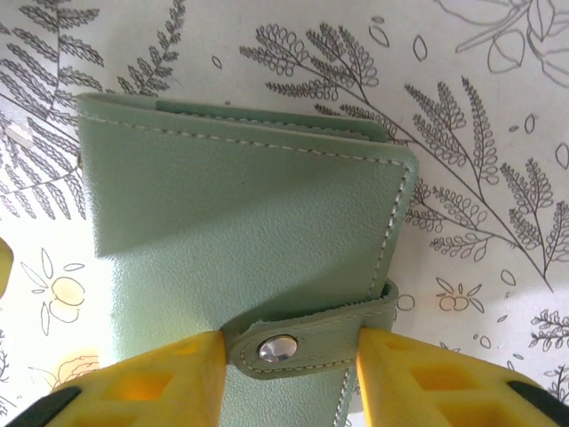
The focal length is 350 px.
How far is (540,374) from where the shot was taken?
0.114m

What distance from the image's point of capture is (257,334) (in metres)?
0.086

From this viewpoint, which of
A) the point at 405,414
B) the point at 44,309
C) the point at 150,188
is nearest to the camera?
the point at 405,414

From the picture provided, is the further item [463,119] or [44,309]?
[44,309]

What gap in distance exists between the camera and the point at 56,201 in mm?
99

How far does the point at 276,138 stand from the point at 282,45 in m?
0.026

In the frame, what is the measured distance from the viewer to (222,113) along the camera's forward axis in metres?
0.084

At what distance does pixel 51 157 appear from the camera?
9.5cm

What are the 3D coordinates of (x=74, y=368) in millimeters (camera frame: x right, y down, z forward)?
(-74, 54, 120)

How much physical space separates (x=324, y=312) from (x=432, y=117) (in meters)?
0.057

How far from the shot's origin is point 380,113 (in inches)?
3.46

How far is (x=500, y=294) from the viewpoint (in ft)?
0.343

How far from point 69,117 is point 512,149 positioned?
0.383ft

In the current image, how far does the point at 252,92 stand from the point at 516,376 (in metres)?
0.083

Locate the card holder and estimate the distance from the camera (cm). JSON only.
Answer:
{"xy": [240, 213], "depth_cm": 8.0}

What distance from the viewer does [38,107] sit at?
9.0 centimetres

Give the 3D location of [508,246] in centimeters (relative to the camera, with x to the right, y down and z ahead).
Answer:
(6.4, 1.0, 9.9)

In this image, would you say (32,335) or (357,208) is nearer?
(357,208)
